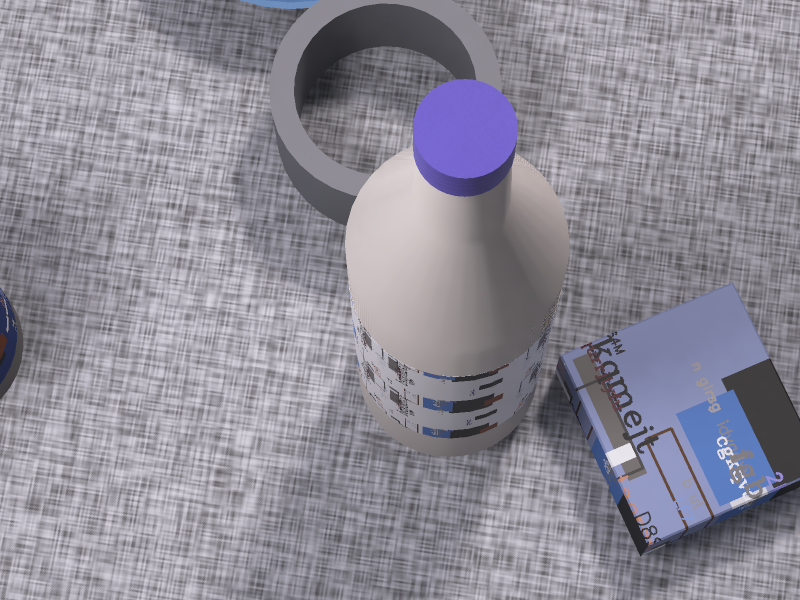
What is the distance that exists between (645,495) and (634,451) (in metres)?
0.02

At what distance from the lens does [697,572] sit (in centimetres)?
86.9

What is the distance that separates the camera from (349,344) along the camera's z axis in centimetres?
89.5

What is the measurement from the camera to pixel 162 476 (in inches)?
34.69

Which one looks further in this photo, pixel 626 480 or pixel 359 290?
pixel 626 480

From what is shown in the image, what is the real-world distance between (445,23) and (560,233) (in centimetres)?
20.3

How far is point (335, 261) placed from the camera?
90.5 centimetres

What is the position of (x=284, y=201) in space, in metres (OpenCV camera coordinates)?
(-0.050, -0.043, 0.912)

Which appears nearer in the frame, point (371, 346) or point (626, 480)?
point (371, 346)

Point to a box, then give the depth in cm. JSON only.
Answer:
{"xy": [685, 418], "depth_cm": 85.4}

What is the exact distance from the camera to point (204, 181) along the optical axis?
36.00 inches

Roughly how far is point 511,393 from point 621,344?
83 millimetres

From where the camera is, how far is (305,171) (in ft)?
2.85

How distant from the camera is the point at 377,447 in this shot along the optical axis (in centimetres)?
88.4

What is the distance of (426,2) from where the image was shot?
2.900 feet

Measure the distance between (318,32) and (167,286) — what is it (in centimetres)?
12.6

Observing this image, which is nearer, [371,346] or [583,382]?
[371,346]

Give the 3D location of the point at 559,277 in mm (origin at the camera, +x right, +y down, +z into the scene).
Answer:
(53, -8, 706)
